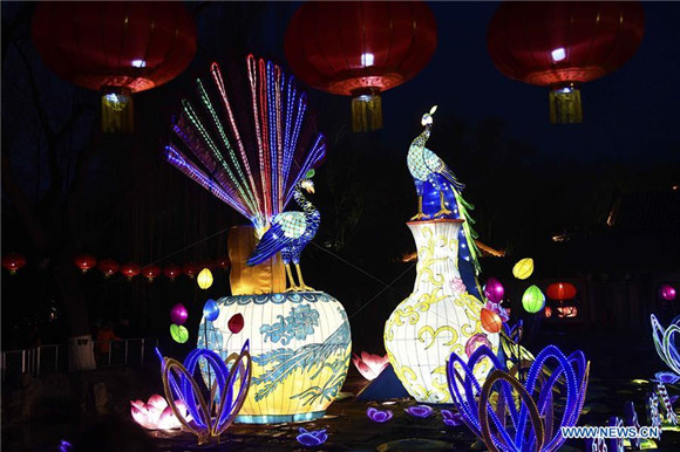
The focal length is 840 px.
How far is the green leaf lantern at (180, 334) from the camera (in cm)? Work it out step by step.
Opposite edges: (179, 325), (179, 343)
Physical size ≈ 15.4 cm
Size in the image = 343 − 325 = 18 px
Depth = focal length × physical size ÷ size in the image = 840 × 15.4 ÷ 18 = 718.7 cm
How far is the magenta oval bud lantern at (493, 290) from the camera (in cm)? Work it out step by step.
Opposite edges: (493, 278), (493, 303)
Physical size ≈ 20.6 cm
Size in the image = 303 − 278 = 25 px
Depth = focal length × physical size ÷ size in the image = 840 × 20.6 ÷ 25 = 692.2 cm
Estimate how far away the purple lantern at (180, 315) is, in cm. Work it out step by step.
Opposite edges: (179, 303), (179, 324)
Physical size ≈ 18.3 cm
Size in the image = 324 − 303 = 21 px
Depth = focal length × physical size ÷ size in the image = 840 × 18.3 ÷ 21 = 732.0 cm
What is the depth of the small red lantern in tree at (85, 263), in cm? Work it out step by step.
Opposite edges: (77, 267), (94, 257)
Physical size ≈ 26.5 cm
Size in the image = √((94 − 77)² + (267 − 257)²) = 20 px
Depth = focal length × physical size ÷ size in the image = 840 × 26.5 ÷ 20 = 1113.0 cm
